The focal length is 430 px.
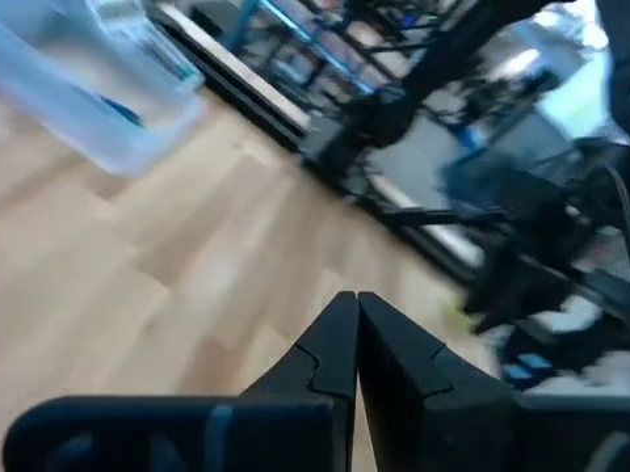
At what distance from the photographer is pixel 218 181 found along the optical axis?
1.679ft

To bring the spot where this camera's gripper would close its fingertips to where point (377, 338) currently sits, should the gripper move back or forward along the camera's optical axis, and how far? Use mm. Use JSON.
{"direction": "back", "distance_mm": 29}

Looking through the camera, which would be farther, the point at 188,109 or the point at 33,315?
the point at 188,109

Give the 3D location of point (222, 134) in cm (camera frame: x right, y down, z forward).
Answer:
(-12.7, -14.0, 59.1)

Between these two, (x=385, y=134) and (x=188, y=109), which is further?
(x=385, y=134)

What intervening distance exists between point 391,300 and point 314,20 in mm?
1303

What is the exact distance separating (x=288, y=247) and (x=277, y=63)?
7.986 feet

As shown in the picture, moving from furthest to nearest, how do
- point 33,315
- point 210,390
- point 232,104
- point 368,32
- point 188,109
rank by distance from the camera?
1. point 368,32
2. point 232,104
3. point 188,109
4. point 210,390
5. point 33,315

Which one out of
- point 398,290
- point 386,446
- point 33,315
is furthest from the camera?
point 398,290

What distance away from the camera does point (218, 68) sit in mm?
688

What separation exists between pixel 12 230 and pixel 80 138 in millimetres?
121

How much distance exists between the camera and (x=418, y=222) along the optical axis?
0.709 metres

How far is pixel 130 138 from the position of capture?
0.387 metres

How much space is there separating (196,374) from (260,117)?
451mm

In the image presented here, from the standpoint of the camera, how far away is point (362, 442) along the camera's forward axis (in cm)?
38.2

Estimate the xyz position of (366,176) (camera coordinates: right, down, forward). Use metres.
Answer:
(0.089, -0.102, 0.726)

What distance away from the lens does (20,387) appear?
25.0 centimetres

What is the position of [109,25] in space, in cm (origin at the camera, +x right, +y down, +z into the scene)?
(-25.3, -25.9, 52.7)

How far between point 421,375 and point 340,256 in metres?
0.509

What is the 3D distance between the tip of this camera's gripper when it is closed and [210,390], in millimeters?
255

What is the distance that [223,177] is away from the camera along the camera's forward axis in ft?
1.718

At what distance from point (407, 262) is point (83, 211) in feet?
1.561

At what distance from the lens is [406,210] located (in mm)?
717

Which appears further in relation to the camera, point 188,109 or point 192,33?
point 192,33

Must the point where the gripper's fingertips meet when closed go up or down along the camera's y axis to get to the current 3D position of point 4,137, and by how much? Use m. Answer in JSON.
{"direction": "up", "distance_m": 0.104}

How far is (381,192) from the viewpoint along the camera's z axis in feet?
2.421

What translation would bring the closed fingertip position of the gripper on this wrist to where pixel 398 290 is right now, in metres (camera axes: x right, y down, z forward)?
(0.107, 0.058, 0.498)
